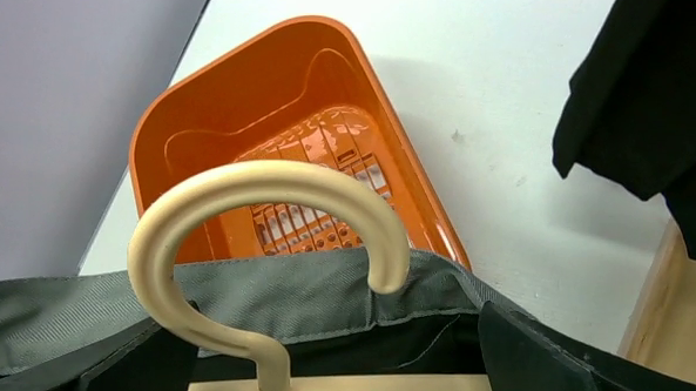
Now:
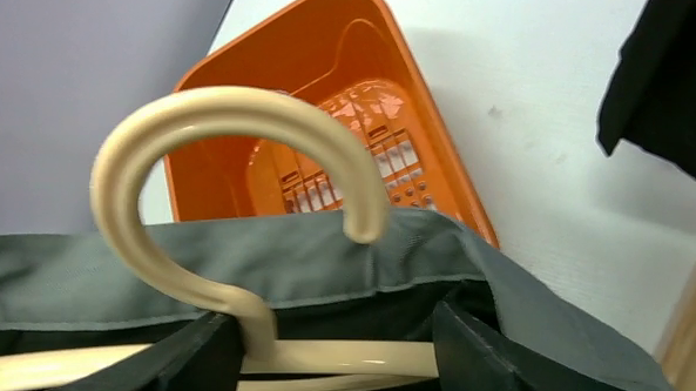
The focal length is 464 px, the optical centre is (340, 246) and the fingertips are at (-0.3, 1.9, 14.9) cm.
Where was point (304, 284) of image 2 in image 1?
[309, 321]
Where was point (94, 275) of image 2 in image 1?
[102, 317]
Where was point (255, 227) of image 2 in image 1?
[260, 267]
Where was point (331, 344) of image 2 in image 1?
[344, 379]
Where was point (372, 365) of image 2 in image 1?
out of view
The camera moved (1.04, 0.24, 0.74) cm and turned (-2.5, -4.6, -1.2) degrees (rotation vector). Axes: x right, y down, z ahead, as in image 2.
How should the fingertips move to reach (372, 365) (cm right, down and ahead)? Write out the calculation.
Match in image 1: out of view, so can't triangulate
Depth by eye ≈ 14.6 cm
Right of the camera = (x − centre x) × depth / focal length = (372 − 340) × 14.6 / 464 = 1.0 cm
Down from the camera = (y − centre y) × depth / focal length = (365 − 246) × 14.6 / 464 = 3.7 cm
From the fingertips = (right, down, depth) − fingertips = (1.0, 3.7, 14.6) − (-0.3, 1.9, 14.9) = (1.3, 1.8, -0.3) cm
If I closed now, would that point be between the fingertips? yes
